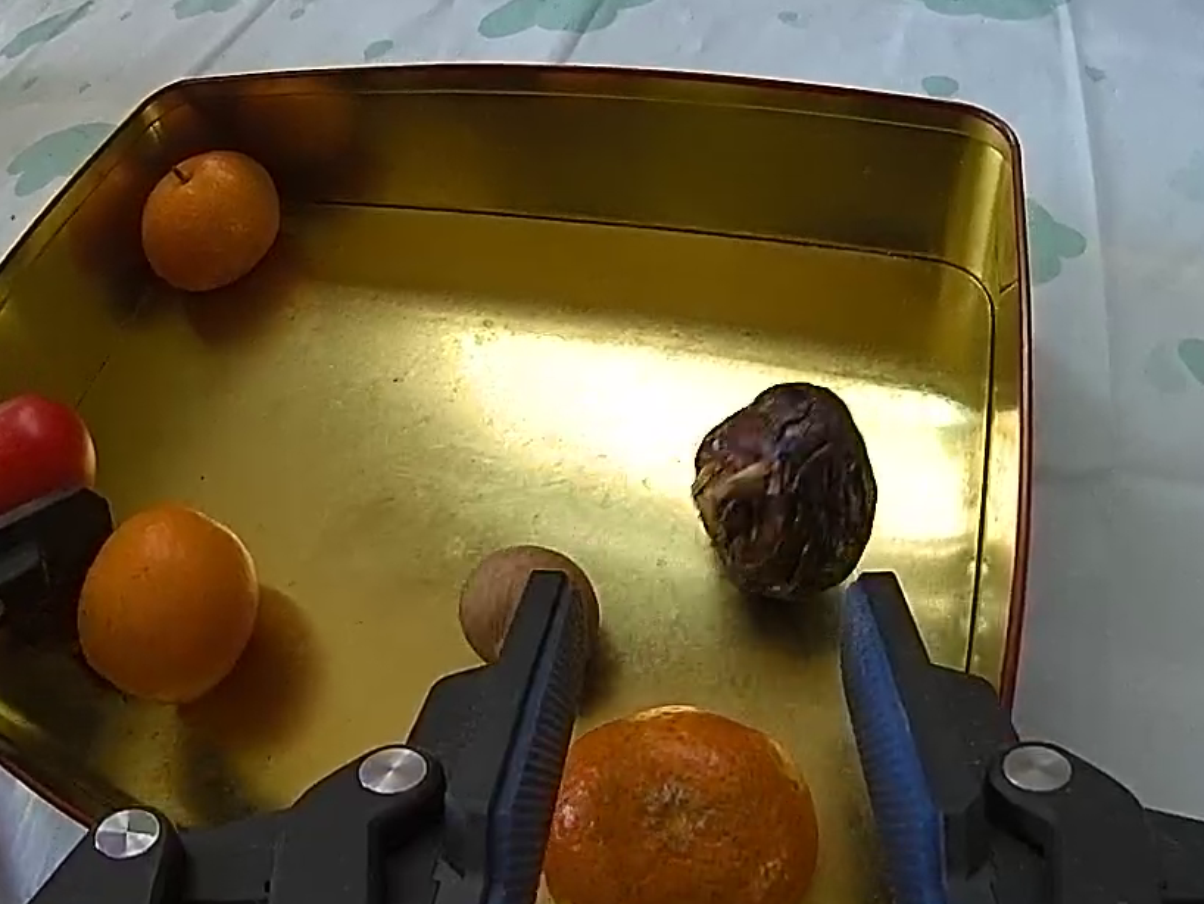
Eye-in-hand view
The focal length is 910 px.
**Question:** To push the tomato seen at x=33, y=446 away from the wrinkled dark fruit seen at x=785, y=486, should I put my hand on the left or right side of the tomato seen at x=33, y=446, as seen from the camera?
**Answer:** Right.

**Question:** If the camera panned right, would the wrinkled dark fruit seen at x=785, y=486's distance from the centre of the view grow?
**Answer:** No.

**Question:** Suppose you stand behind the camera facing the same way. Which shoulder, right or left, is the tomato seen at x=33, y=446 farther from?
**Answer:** Right.

